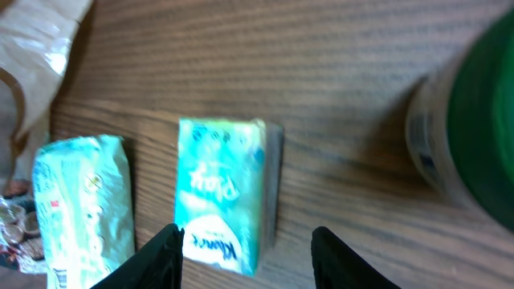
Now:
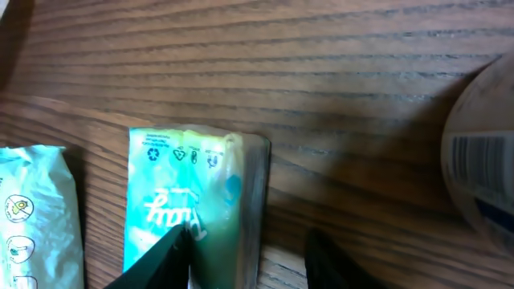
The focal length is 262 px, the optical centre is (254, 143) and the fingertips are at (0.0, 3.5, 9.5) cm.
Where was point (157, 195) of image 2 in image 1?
[199, 167]
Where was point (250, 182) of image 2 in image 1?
[270, 156]
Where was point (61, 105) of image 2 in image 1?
[115, 106]
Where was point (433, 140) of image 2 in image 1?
[401, 123]
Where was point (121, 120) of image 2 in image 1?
[166, 116]
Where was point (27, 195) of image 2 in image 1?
[99, 173]
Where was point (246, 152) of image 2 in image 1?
[268, 134]
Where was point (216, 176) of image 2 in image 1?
[246, 150]
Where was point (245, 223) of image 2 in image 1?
[267, 186]
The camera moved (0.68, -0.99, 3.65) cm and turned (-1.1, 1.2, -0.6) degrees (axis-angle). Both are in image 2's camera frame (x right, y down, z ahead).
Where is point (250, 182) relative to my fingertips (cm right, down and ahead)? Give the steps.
Same point in image 1: (270, 156)
Lens distortion: small
Without the rotation = (270, 156) rotated by (1.1, -1.2, 0.6) degrees = (264, 151)
Disparity in y = 151 − 182 = -31 px
Pixels from centre = 151 − 143 = 8 px
Depth = (focal length × move down − pixels from centre × move ahead) / disparity = (262 × (-0.99) − 8 × 3.65) / (-31) = (-259.38 − 29.2) / (-31) = -288.58 / (-31) = 9.3 cm
Right of the camera = (x − centre x) × depth / focal length = (250 − 254) × 9.3 / 262 = -0.1 cm
Down from the camera = (y − centre y) × depth / focal length = (182 − 143) × 9.3 / 262 = 1.4 cm
From the fingertips = (right, down, depth) − fingertips = (-0.1, 1.4, 9.3) − (0.0, 3.5, 9.5) = (-0.1, -2.1, -0.2) cm
Would the fingertips close on that exact spot? no
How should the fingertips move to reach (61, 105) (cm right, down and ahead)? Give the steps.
Same point in image 1: (115, 106)
Lens distortion: small
Without the rotation = (115, 106) rotated by (1.1, -1.2, 0.6) degrees = (108, 99)
Disparity in x = 108 − 61 = 47 px
Pixels from centre = 108 − 254 = -146 px
Depth = (focal length × move right − pixels from centre × move ahead) / disparity = (262 × 0.68 − (-146) × 3.65) / 47 = (178.16 − (-532.9)) / 47 = 711.06 / 47 = 15.1 cm
Right of the camera ≈ -11.3 cm
Down from the camera ≈ -2.2 cm
From the fingertips = (right, down, depth) − fingertips = (-11.3, -2.2, 15.1) − (0.0, 3.5, 9.5) = (-11.3, -5.7, 5.6) cm
Would the fingertips close on that exact spot? no
